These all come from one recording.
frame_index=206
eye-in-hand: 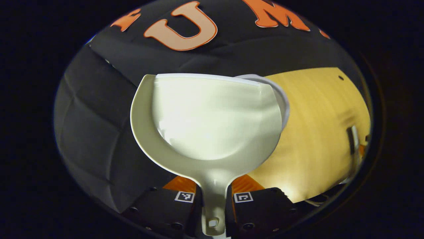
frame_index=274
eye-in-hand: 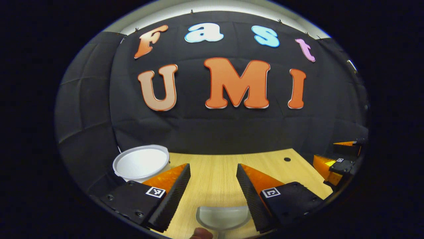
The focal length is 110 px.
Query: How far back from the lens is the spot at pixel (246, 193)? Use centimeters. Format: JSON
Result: {"estimate_cm": 8.5}
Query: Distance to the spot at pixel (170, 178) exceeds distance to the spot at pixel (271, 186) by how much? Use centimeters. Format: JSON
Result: {"estimate_cm": 2.0}
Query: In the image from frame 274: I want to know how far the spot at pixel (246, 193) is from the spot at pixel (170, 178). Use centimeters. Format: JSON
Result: {"estimate_cm": 8.3}
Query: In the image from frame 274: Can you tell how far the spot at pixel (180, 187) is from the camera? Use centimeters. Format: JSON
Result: {"estimate_cm": 8.8}
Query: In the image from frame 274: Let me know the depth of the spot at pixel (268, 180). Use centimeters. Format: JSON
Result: {"estimate_cm": 8.1}
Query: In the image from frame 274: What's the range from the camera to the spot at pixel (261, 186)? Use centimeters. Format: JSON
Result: {"estimate_cm": 7.3}
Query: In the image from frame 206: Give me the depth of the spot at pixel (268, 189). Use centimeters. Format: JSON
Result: {"estimate_cm": 6.1}
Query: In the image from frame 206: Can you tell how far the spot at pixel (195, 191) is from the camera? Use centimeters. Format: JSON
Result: {"estimate_cm": 7.5}
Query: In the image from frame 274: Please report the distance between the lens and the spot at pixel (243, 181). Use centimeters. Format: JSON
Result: {"estimate_cm": 10.0}
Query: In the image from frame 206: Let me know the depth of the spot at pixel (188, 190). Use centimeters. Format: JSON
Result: {"estimate_cm": 7.7}
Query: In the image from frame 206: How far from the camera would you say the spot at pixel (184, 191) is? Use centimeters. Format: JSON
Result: {"estimate_cm": 7.5}
